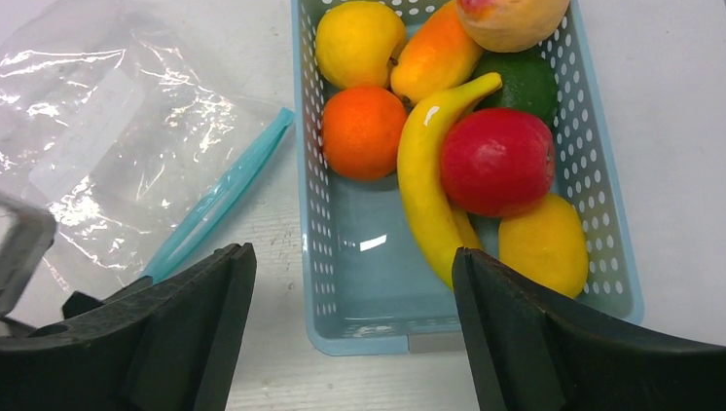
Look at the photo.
Along the camera's viewing axis, the spot at (x=496, y=360) is 10.5 cm out.
Along the camera's viewing axis, the banana at (x=427, y=191) is 29.7 cm out.
Along the camera's viewing axis, the food at (x=495, y=162) is 26.6 cm out.
Along the camera's viewing axis, the light blue basket at (x=312, y=210) is 30.3 cm out.
Along the camera's viewing axis, the spot at (x=177, y=192) is 39.8 cm out.
Along the camera's viewing axis, the spot at (x=308, y=45) is 34.3 cm out.
